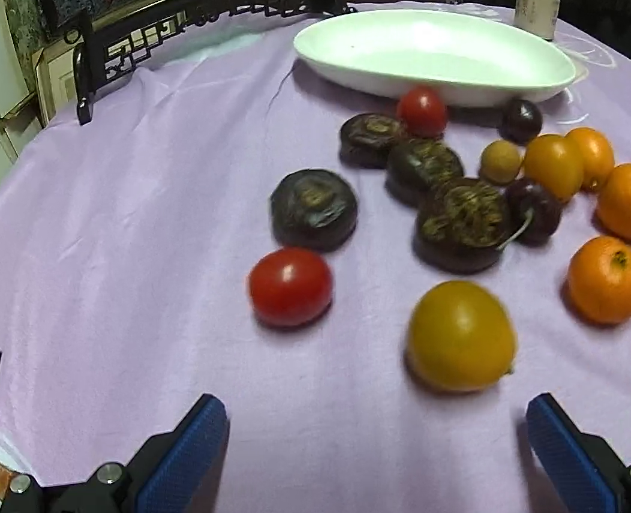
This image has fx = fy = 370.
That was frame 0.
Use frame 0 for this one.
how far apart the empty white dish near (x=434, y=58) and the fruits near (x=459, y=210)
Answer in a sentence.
distance from the empty white dish near (x=434, y=58) to the fruits near (x=459, y=210) is roughly 255 mm
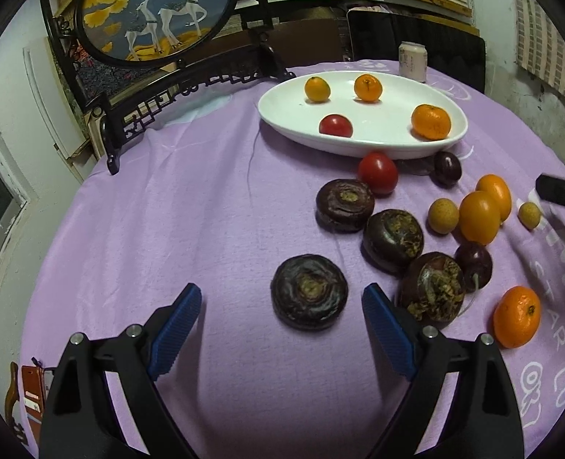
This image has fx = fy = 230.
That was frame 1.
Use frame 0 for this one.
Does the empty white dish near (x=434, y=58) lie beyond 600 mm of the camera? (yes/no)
no
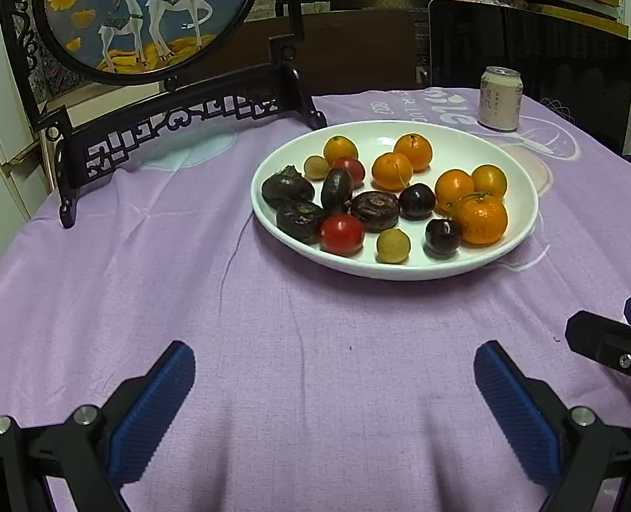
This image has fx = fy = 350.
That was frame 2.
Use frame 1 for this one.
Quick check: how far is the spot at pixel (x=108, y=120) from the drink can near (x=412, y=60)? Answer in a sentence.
As the crow flies, the spot at pixel (x=108, y=120) to the drink can near (x=412, y=60) is 602 mm.
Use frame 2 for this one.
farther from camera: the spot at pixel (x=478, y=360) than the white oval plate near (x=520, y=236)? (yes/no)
no
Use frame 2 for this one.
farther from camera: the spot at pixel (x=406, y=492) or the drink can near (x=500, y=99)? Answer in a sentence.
Comparing the drink can near (x=500, y=99) and the spot at pixel (x=406, y=492), the more distant object is the drink can near (x=500, y=99).
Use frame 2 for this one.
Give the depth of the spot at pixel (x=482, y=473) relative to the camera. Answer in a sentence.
The camera sees the spot at pixel (x=482, y=473) at a depth of 136 mm.
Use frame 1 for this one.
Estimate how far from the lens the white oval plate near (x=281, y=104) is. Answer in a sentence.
Seen from the camera, the white oval plate near (x=281, y=104) lies at a depth of 266 mm.
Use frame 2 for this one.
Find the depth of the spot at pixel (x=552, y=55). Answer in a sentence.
The range from the camera to the spot at pixel (x=552, y=55) is 876 mm.
